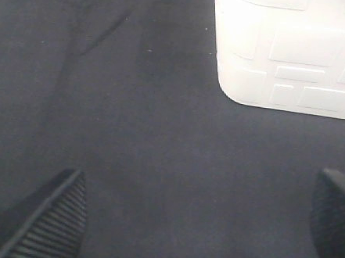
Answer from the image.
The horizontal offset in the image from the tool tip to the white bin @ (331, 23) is 9 centimeters right.
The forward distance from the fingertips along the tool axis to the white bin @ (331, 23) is 15 centimeters.
